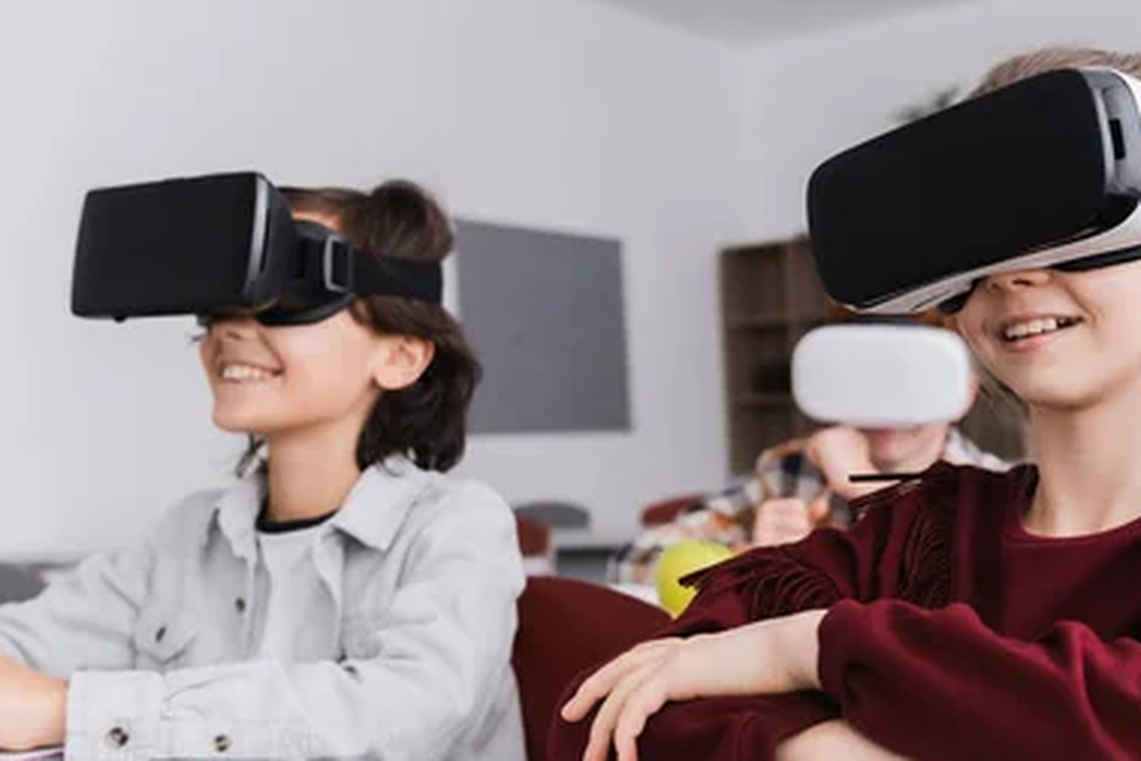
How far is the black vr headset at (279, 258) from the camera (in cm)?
147.0
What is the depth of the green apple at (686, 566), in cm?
169.6
